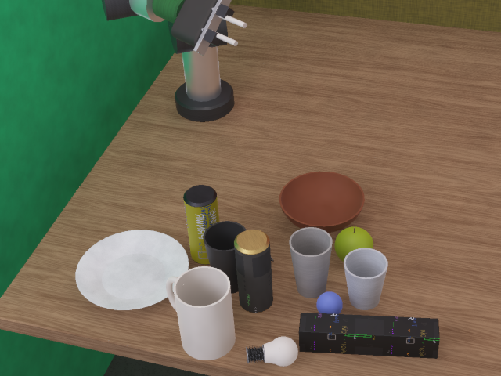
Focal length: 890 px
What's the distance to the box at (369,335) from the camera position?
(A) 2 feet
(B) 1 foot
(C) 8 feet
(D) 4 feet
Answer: D
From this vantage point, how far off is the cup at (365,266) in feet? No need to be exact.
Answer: 5 feet
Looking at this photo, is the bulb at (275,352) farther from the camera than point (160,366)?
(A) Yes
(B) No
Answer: B
